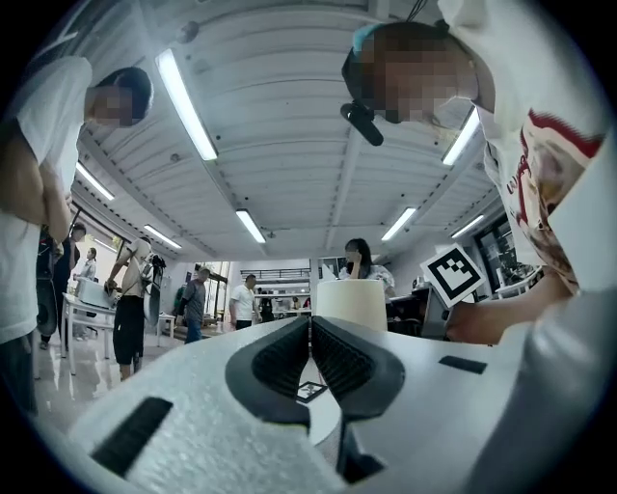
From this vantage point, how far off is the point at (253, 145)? 1.61 m
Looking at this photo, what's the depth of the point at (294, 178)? 2.19 m
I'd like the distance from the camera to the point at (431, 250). 3.78 m
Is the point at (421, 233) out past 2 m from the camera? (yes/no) yes
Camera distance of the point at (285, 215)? 3.07 m
